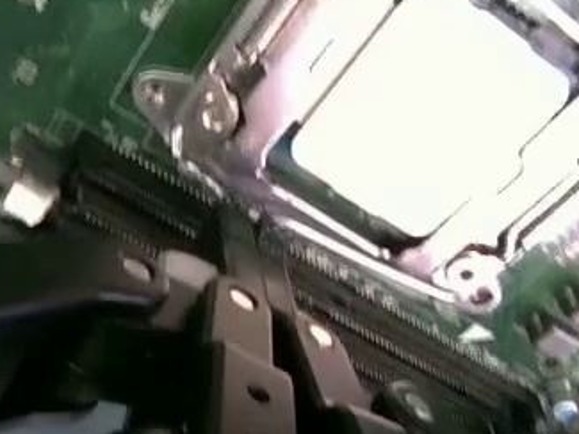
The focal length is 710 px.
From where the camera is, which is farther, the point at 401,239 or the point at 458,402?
the point at 458,402

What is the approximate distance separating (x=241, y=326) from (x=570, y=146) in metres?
0.085

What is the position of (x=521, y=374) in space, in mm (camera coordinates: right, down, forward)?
(62, 43, 198)

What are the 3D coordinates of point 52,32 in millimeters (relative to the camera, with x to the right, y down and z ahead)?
(-48, -38, 144)

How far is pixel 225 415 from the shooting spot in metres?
0.082

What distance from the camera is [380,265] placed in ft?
0.568

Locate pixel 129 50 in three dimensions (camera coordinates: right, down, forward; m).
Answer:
(-0.033, -0.034, 0.147)

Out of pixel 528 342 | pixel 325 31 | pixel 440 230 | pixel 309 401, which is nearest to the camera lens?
pixel 309 401

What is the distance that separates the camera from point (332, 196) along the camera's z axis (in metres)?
0.162

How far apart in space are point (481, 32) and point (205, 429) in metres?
0.095

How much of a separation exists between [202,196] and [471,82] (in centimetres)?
6.1

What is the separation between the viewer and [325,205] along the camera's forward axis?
0.535ft

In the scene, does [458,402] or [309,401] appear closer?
[309,401]

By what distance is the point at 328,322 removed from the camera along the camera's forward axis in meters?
0.183

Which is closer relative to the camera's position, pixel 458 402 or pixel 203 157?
pixel 203 157

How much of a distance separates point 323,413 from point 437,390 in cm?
10.4

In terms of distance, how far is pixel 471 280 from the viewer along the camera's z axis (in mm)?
174

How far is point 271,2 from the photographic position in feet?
0.451

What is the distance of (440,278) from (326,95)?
5.5 centimetres

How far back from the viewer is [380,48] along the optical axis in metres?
0.141

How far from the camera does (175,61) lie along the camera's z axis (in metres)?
0.148

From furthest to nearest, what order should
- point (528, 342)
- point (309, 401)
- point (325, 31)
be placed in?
point (528, 342), point (325, 31), point (309, 401)

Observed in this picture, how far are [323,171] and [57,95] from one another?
0.059m
